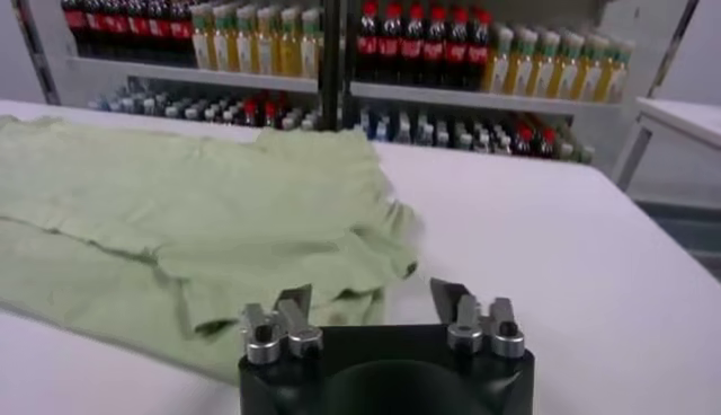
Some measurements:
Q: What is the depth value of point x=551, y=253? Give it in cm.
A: 36.4
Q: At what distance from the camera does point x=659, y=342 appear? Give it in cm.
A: 27.6
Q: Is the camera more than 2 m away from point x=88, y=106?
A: No
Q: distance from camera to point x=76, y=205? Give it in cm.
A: 36.9
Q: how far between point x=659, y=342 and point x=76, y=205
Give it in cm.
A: 53.2
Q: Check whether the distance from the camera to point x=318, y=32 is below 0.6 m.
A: No
